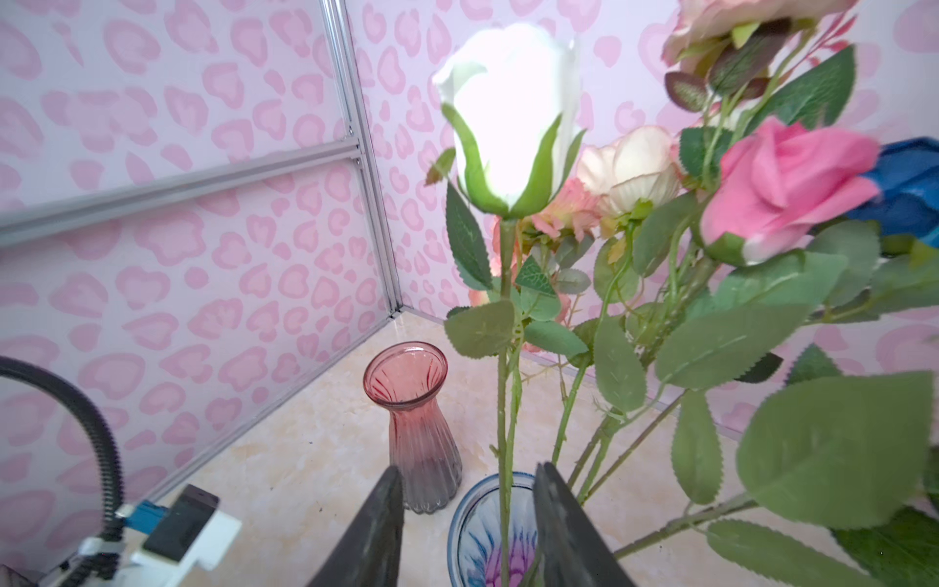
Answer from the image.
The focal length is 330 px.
If this image is rotated 90 degrees clockwise, would the vase near (406, 373) end up above or below the gripper?
Above.
Is 'go right' good advice for getting the gripper to the vase near (406, 373), judging by the camera view?
No.
